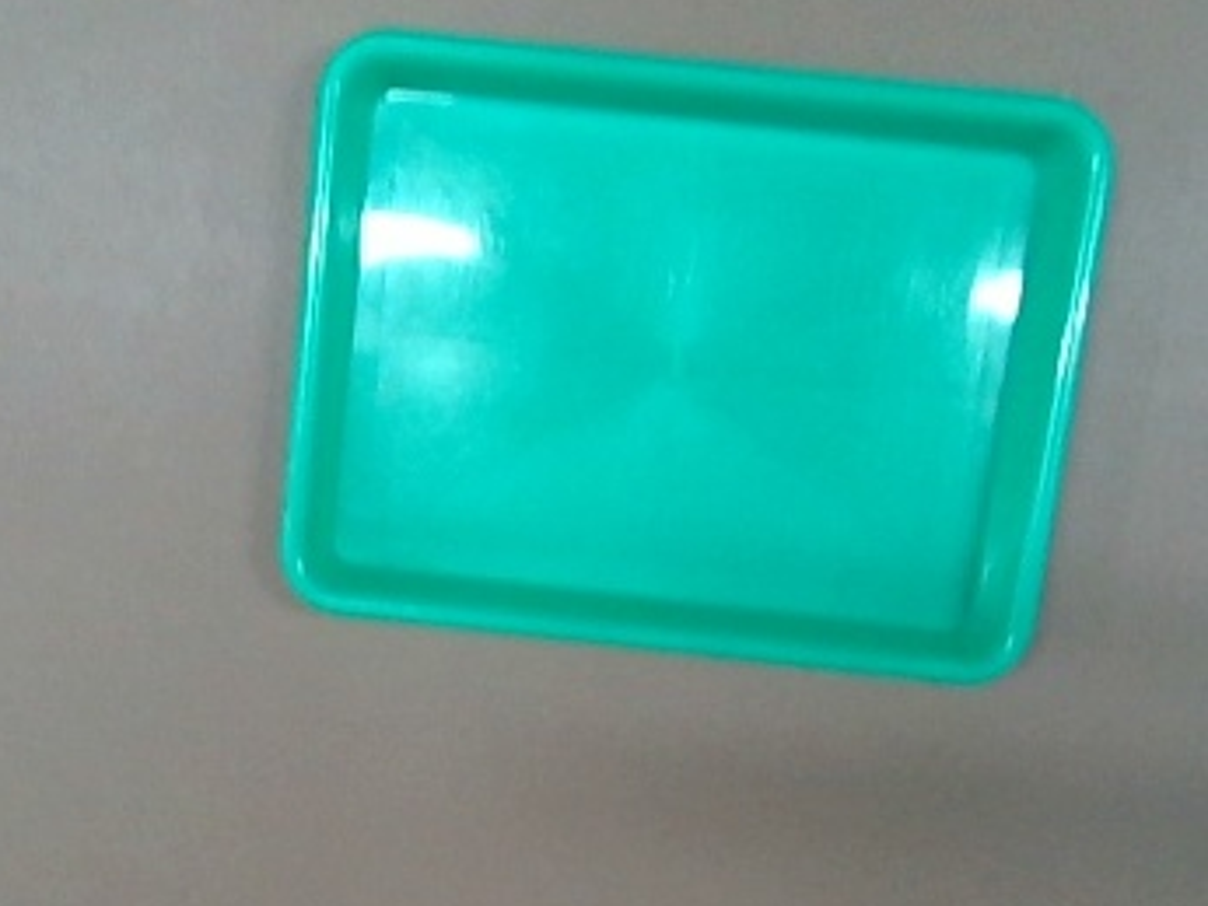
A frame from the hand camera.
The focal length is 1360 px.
Ignore everything else; how wide is the green tray at (x=702, y=358) in meters? Number only.

0.338

